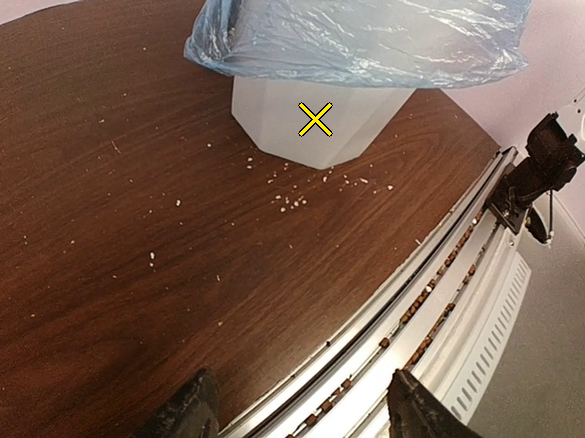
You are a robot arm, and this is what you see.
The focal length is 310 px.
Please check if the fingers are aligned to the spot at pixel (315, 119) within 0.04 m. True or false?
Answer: False.
